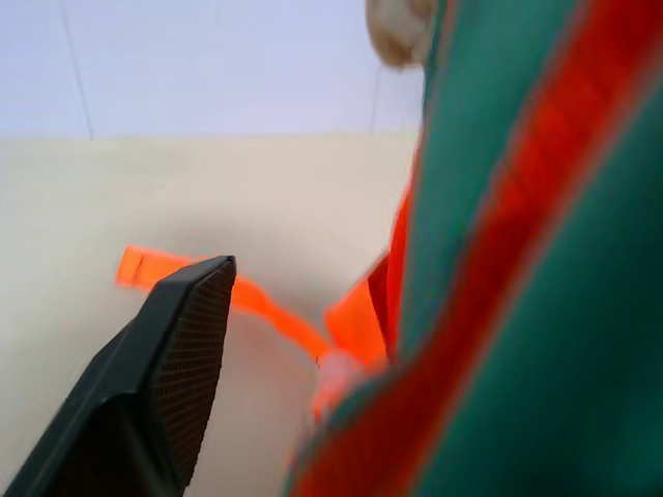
Query: Guess how far the spot at pixel (591, 139) is from the lens. Report lengths in m.
Result: 0.055
Query: between the spot at pixel (620, 150) and the spot at pixel (212, 349) which is further from camera
Result: spot at pixel (212, 349)
Query: If I'm looking through this camera, how far away is the spot at pixel (569, 115)? Report lengths in m.
Result: 0.057
